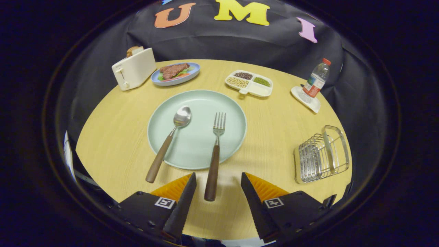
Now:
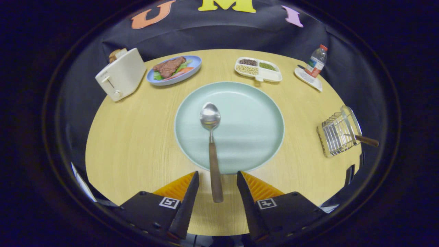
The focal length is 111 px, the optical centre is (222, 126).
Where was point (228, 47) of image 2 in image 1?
[237, 60]
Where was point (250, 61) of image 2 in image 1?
[246, 75]
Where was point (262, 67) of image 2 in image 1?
[255, 81]
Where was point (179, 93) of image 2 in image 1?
[169, 95]
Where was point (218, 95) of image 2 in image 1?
[197, 101]
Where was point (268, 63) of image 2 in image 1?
[264, 78]
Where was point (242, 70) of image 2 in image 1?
[232, 82]
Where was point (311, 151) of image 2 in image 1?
[277, 173]
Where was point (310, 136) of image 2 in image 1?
[281, 157]
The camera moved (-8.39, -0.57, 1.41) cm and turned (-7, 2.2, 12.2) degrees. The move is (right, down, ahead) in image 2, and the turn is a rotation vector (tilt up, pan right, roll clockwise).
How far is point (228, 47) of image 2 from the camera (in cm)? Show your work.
Same point in image 1: (237, 60)
Lens distortion: too large to triangulate
Estimated depth ≈ 53.9 cm
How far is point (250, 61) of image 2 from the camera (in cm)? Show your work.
Same point in image 1: (246, 75)
Lens distortion: too large to triangulate
Estimated depth ≈ 35.0 cm
